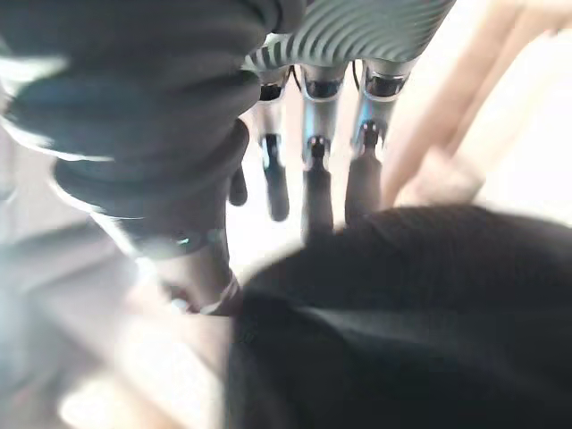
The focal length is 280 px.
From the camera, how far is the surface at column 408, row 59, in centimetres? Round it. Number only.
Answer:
9
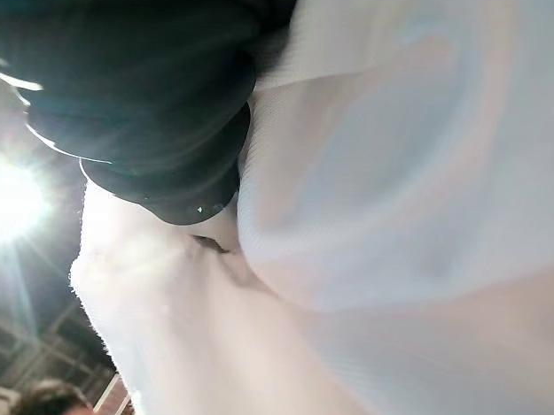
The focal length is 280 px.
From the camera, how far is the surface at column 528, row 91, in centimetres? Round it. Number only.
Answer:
9
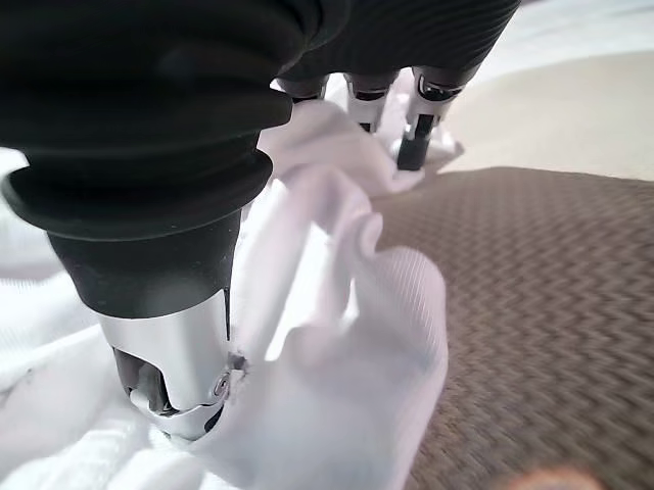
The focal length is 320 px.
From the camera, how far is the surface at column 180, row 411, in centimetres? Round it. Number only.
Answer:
9
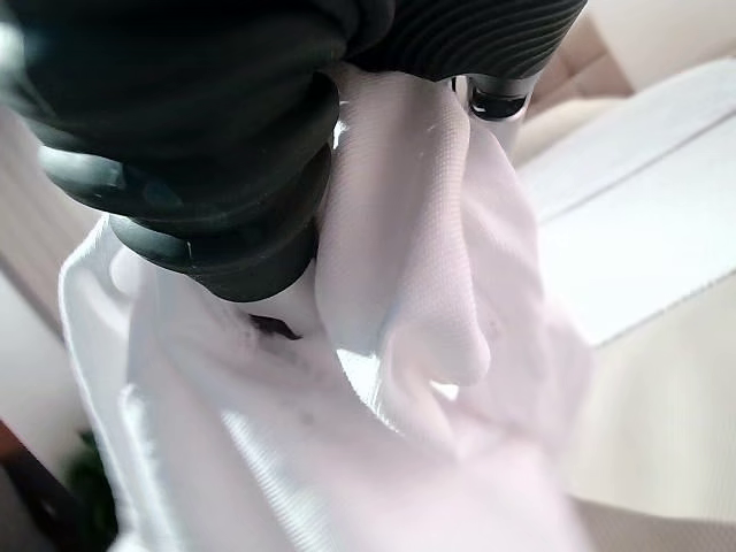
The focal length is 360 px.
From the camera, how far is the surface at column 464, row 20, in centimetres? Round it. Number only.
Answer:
7
